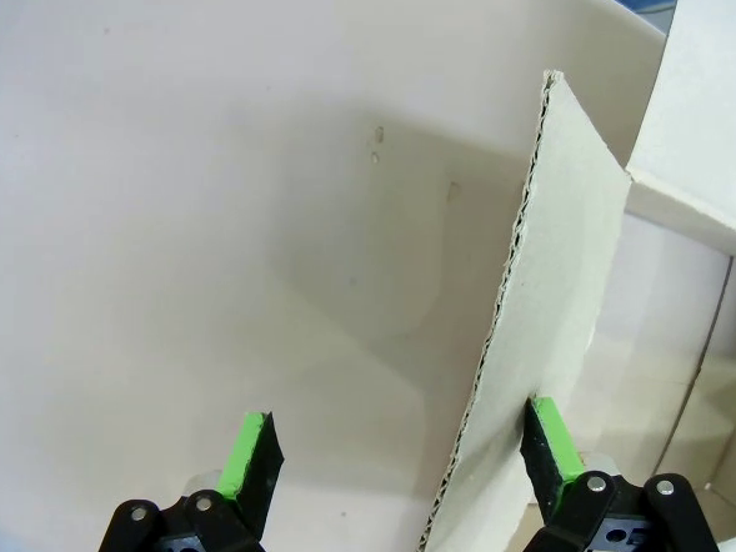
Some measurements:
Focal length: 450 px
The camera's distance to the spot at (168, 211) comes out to 256 millimeters.
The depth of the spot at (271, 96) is 251 millimeters.
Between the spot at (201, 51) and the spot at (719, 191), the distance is 306 millimeters.
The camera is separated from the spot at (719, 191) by 187 millimeters.
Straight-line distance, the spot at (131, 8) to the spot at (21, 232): 166 millimeters.
